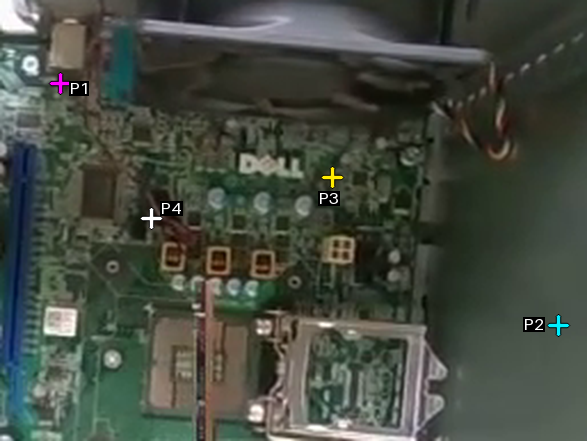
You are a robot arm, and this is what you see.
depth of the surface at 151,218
Looks like 36.7 cm.
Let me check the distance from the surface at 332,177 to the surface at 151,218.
About 7.5 cm, straight-line.
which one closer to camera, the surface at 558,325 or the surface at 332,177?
The surface at 558,325 is nearer the lens.
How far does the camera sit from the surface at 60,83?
It's roughly 36.3 cm from the lens.
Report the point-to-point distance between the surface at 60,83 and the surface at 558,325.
About 20.9 cm apart.
